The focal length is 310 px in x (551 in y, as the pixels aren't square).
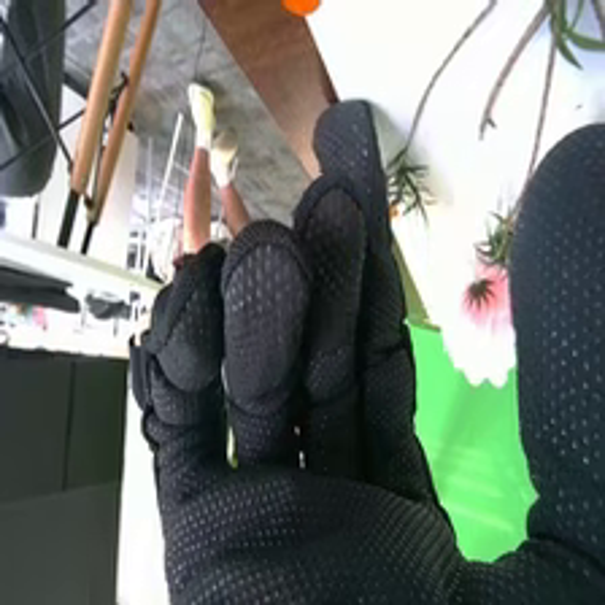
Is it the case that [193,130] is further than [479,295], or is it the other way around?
[193,130]

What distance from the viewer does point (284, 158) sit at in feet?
5.274

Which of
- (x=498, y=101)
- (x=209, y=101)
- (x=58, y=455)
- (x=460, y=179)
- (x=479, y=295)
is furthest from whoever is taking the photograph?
(x=209, y=101)

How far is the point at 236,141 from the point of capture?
4.948ft

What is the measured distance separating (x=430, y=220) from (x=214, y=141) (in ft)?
4.743

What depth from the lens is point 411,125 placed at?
112 millimetres

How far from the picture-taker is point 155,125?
145.8cm

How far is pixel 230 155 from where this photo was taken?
1.496 meters

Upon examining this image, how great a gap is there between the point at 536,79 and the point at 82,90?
1.669 metres

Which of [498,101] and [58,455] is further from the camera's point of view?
[58,455]

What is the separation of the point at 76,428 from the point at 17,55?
416mm

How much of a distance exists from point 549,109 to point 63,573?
72.0cm

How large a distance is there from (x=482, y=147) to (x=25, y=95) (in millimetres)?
836

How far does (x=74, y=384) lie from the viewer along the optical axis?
550 mm

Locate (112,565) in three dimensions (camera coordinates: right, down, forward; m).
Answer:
(-0.377, 0.290, 0.588)

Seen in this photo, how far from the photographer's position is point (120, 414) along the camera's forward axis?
0.611 metres

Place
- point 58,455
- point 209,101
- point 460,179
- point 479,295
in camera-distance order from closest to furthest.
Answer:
point 460,179 < point 479,295 < point 58,455 < point 209,101

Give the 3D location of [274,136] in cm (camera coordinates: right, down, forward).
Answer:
(-15.4, -45.1, 148.9)

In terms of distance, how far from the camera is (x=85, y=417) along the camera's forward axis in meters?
0.560

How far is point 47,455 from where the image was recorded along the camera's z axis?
20.10 inches

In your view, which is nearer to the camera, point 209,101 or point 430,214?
point 430,214

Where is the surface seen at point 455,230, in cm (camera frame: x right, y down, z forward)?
(8.2, -2.1, 16.6)

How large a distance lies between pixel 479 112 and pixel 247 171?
1.722m
